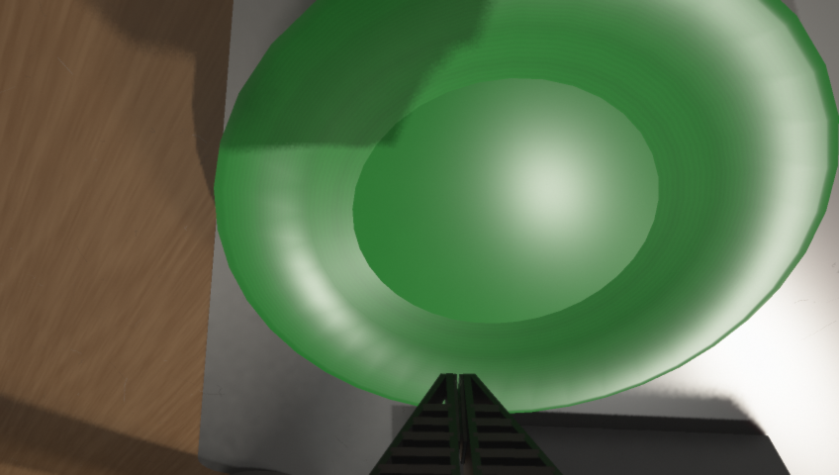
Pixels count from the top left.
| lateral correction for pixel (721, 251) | Right by 10.1 cm. |
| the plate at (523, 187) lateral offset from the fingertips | Right by 2.7 cm. |
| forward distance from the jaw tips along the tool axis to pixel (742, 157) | 5.7 cm. |
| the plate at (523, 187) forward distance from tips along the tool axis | 6.8 cm. |
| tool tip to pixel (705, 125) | 11.2 cm. |
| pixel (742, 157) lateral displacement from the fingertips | Right by 9.2 cm. |
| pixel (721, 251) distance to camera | 17.5 cm. |
